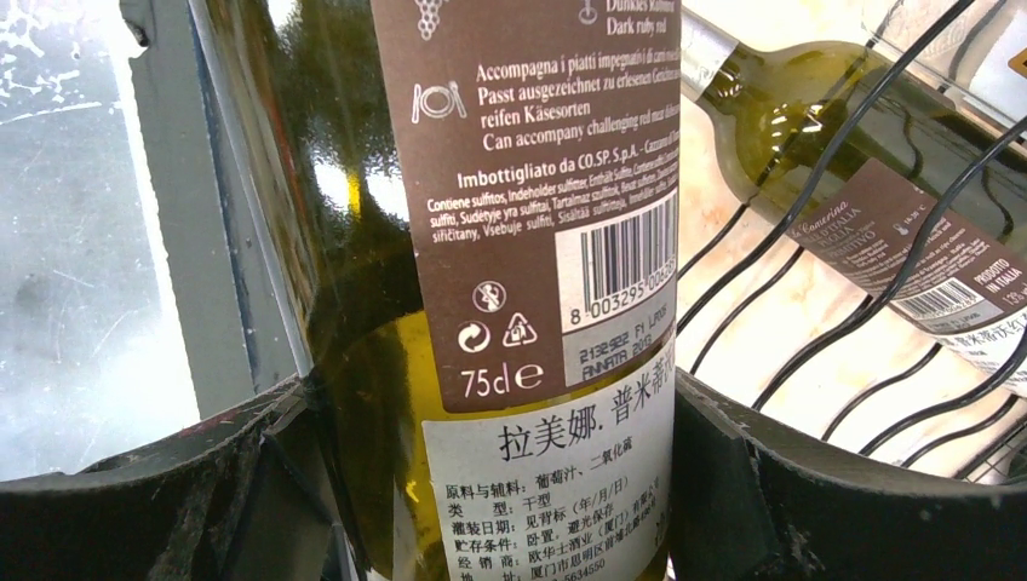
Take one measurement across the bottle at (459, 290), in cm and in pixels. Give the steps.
Real span ≈ 6.7 cm
Opposite edges: (282, 290), (675, 290)
Apparent span = 675 - 282 = 393 px
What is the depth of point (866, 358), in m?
0.280
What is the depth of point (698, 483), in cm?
10.3
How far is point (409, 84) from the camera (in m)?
0.064
